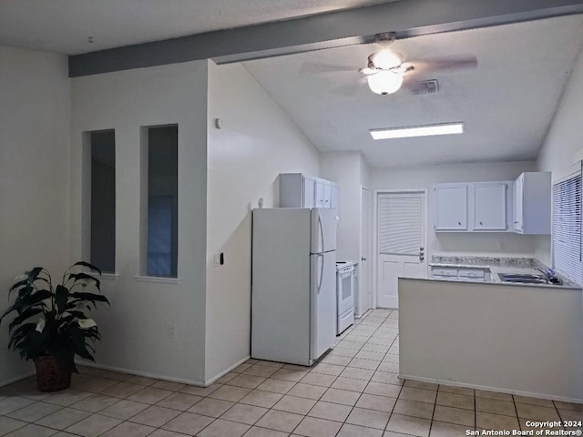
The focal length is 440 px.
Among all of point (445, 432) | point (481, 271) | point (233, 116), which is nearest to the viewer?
point (445, 432)

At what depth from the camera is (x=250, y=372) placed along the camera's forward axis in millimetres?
4102

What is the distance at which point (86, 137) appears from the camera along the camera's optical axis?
435cm

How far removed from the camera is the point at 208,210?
3777 mm

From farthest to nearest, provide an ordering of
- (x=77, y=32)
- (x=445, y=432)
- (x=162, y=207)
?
(x=162, y=207)
(x=77, y=32)
(x=445, y=432)

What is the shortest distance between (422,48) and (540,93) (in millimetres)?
1449

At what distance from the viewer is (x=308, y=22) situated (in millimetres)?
3375

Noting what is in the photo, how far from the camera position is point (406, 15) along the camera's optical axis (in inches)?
122

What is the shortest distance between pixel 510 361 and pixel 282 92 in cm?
338

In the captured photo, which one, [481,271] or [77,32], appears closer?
[77,32]

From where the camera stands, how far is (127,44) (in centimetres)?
391

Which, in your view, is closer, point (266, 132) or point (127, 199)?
point (127, 199)

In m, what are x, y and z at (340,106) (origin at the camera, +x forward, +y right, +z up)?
(5.01, 0.55, 1.27)

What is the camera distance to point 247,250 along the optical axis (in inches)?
176

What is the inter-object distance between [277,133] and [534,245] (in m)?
3.93

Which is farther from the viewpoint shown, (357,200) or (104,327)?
(357,200)

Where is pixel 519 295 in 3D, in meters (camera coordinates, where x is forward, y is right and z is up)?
(3.61, 1.87, -0.63)

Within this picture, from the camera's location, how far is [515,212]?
5.79 meters

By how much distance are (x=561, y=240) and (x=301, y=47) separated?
3.02 meters

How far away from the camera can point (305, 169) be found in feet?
19.7

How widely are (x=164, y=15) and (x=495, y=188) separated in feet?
16.0

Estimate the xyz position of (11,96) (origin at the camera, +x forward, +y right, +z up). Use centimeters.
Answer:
(381, -242, 105)

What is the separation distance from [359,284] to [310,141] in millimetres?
2192
